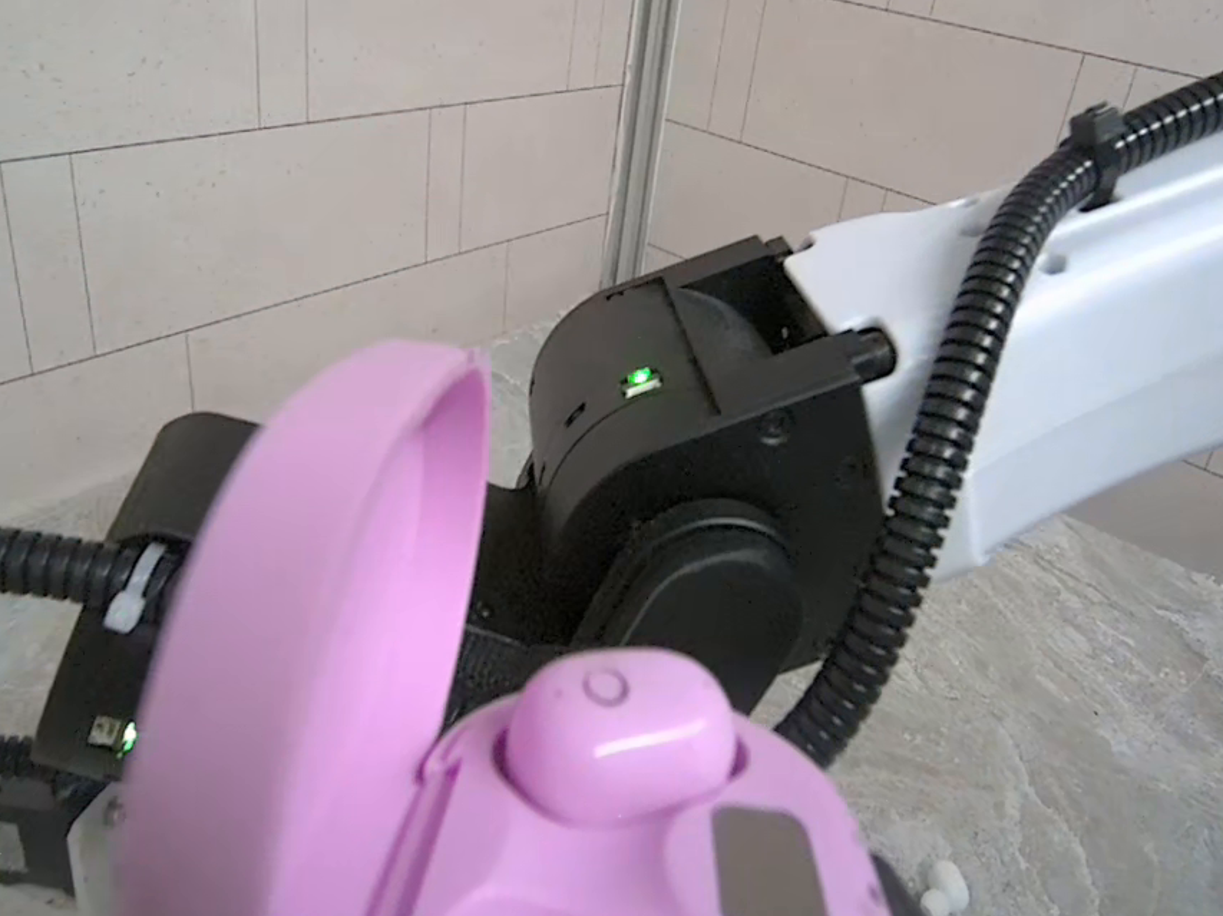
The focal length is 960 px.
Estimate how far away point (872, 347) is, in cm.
18.0
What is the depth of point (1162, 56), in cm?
67.4
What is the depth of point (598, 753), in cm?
8.5
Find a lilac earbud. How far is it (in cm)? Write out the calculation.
Position in the image: (622, 741)
Edge pixels: (502, 762), (728, 706)
Size in pixels = sqrt((728 - 502)**2 + (762 - 706)**2) = 233 px
Real size ~ 2.1 cm
Distance = focal length * real size / size in pixels = 960 * 2.1 / 233 = 8.7 cm
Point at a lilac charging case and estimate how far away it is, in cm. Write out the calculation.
Position in the image: (575, 902)
Edge pixels: (134, 752), (797, 752)
Size in pixels = 797 - 134 = 663 px
Real size ~ 5.6 cm
Distance = focal length * real size / size in pixels = 960 * 5.6 / 663 = 8.1 cm
